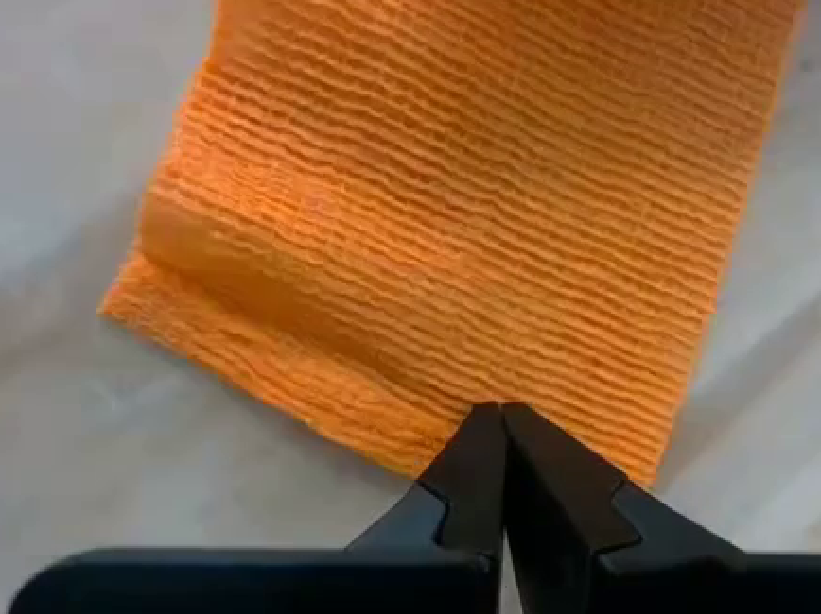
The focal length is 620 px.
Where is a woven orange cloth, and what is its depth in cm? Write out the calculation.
Location: (447, 197)
Endpoints: (183, 103), (724, 263)
Apparent span = sqrt((724 - 183)**2 + (263 - 103)**2) = 564 px
Actual span ~ 10.1 cm
Depth = focal length * actual span / apparent span = 620 * 10.1 / 564 = 11.1 cm
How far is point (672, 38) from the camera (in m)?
0.112
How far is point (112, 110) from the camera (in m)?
0.093
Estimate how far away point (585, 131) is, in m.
0.111
